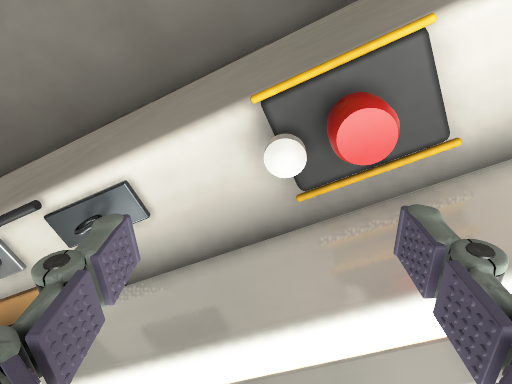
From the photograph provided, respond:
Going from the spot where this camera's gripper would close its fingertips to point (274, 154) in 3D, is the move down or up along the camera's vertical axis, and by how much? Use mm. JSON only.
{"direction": "up", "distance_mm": 47}

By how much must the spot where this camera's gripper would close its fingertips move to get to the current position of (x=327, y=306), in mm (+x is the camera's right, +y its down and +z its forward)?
(52, 73, 124)

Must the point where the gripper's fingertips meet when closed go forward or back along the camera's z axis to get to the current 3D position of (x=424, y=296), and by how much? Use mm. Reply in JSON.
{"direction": "back", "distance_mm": 23}

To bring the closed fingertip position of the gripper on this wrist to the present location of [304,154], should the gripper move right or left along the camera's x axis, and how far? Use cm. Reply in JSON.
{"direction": "right", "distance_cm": 3.6}

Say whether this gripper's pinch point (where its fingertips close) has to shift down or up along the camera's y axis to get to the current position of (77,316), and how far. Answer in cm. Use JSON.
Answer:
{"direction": "down", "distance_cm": 2.0}

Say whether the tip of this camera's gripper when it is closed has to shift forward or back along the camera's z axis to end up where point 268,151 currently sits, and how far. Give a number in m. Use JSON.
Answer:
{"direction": "forward", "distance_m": 0.141}

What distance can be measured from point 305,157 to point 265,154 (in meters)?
0.033

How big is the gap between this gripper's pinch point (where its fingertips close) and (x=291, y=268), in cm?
19.2

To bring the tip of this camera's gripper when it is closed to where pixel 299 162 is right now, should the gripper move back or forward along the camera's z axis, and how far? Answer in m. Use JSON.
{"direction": "forward", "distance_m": 0.139}

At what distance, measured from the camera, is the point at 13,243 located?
426 millimetres

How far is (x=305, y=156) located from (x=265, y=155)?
33mm

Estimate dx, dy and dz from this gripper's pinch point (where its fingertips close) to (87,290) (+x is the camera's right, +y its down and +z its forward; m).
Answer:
(-0.055, 0.014, -0.035)

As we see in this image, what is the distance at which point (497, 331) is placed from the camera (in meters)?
0.080

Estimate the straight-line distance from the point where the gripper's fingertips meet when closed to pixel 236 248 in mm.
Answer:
268

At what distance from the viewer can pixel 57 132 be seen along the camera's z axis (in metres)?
1.137

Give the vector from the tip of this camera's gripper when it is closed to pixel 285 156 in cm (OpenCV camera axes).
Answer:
(2.0, -4.5, 13.4)

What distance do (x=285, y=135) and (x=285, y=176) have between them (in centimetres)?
3.4

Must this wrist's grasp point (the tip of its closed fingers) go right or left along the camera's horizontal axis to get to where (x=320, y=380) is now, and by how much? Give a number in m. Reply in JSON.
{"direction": "right", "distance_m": 0.029}

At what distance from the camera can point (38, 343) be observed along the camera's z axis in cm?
8.3

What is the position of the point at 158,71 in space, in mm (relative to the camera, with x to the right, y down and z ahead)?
(-292, -361, 1016)
